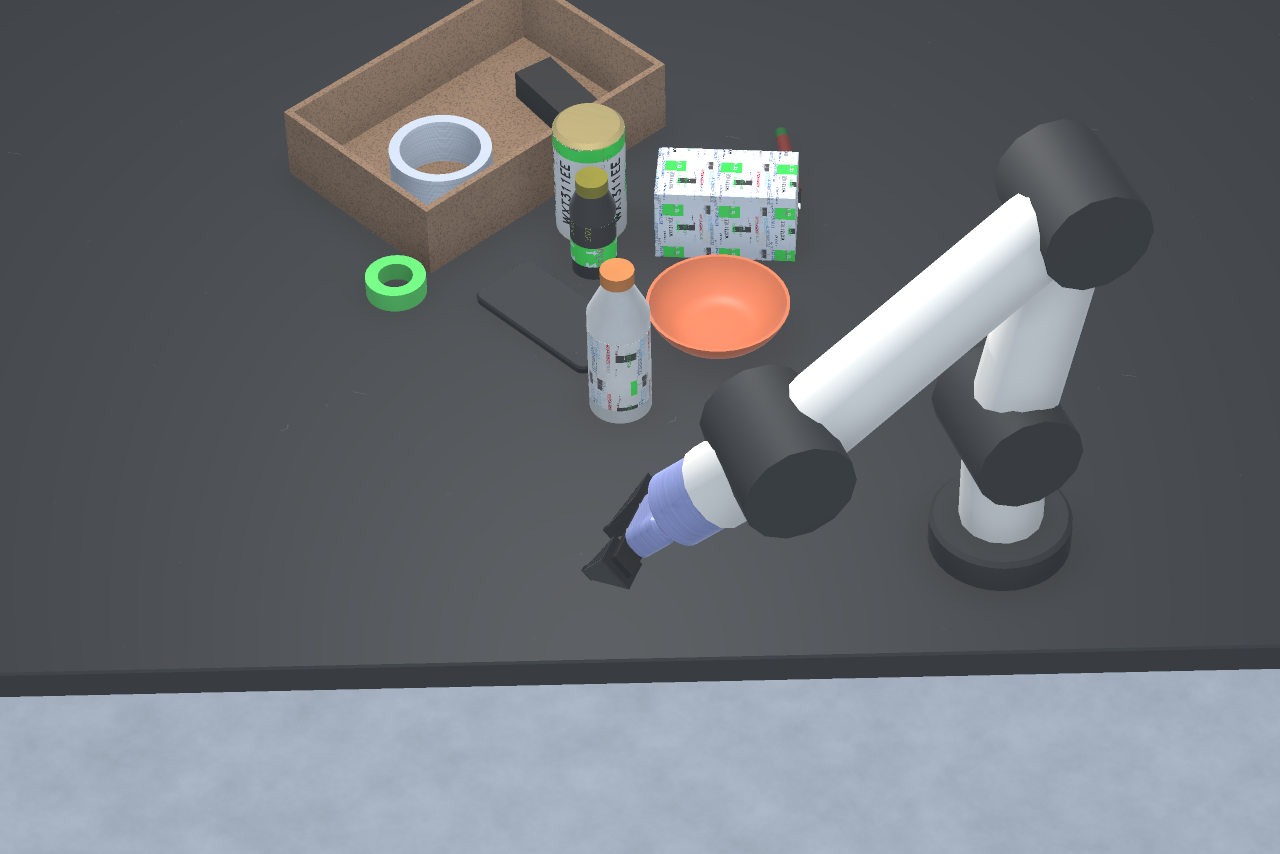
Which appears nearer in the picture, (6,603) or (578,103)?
(6,603)

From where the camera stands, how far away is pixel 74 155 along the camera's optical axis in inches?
147.34

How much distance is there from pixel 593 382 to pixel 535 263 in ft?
0.665

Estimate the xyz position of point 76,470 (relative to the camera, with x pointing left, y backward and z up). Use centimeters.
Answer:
(49.2, -343.6, -3.8)

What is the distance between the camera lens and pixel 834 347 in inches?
120.96

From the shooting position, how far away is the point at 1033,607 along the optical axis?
329.8 centimetres

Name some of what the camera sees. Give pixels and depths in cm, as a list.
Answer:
- bottle [592, 223]: 355.5 cm
- bowl [718, 305]: 356.9 cm

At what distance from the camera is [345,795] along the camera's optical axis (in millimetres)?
4030

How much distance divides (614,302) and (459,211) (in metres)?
0.273

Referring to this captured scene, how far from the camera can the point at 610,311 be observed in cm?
338.5

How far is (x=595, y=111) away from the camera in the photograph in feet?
11.762

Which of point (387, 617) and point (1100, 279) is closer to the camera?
point (1100, 279)

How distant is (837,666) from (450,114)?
2.580 feet

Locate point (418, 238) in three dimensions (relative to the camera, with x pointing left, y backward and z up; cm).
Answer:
(20.2, -359.6, 17.2)

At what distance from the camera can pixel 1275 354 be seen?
3515mm

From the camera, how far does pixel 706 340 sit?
139.20 inches

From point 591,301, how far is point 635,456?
14.3cm
